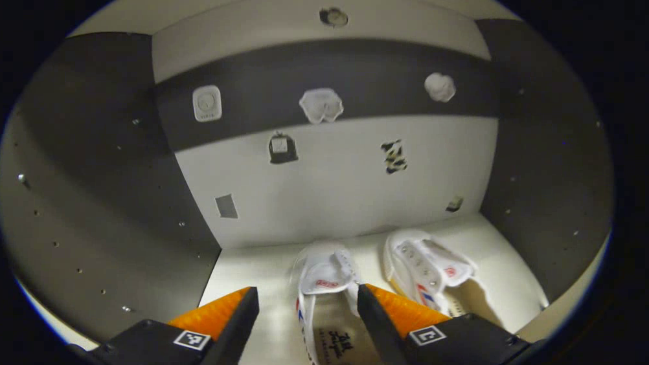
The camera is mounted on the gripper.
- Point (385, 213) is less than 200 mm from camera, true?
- No.
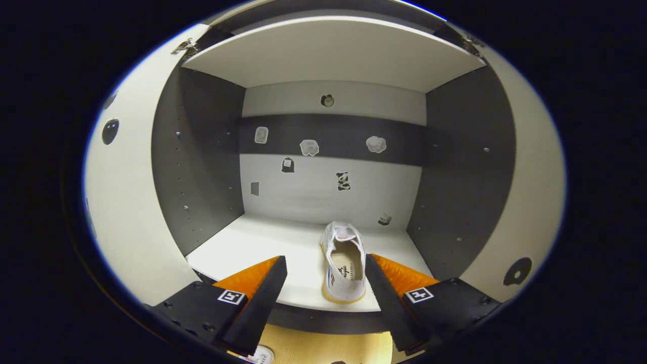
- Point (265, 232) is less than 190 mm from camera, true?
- No.
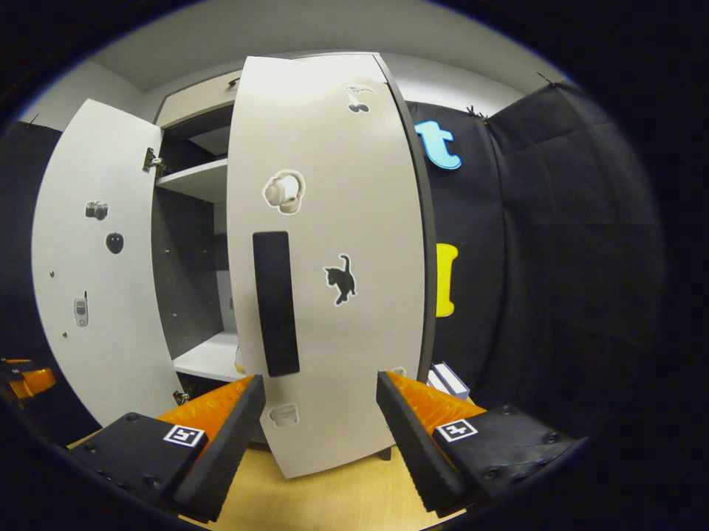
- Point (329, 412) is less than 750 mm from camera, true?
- Yes.
